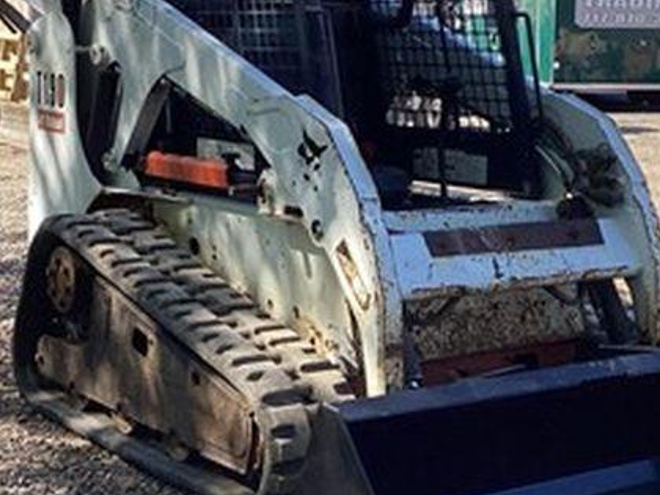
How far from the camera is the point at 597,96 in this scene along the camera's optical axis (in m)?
22.3

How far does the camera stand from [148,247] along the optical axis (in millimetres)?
5264

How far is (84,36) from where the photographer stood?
5.86 meters

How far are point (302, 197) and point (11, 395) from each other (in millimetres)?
2167

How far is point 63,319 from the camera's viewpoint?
5.62 meters

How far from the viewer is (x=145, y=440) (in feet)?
16.7

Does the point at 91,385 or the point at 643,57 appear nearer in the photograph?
the point at 91,385

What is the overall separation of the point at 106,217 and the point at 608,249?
1988 millimetres

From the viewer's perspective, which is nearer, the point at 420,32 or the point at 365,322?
the point at 365,322

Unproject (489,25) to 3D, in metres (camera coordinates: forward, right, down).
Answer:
(5.33, 0.61, -0.84)

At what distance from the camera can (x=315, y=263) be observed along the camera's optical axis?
4501 mm

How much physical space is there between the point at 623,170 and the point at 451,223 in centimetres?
73

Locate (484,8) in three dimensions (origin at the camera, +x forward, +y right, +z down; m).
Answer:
(5.34, 0.59, -0.91)

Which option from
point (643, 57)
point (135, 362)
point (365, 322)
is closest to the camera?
point (365, 322)

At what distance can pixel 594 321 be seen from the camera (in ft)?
16.4

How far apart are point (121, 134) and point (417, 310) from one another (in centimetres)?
162

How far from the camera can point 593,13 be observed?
69.8 ft

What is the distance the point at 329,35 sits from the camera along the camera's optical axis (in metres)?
4.85

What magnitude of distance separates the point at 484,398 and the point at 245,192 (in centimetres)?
136

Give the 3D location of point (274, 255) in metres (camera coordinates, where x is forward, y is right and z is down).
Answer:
(4.73, -0.19, 0.03)

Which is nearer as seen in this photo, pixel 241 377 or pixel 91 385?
pixel 241 377

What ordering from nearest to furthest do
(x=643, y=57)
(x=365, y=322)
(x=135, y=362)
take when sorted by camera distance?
(x=365, y=322) → (x=135, y=362) → (x=643, y=57)

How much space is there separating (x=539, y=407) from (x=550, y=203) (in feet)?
3.54
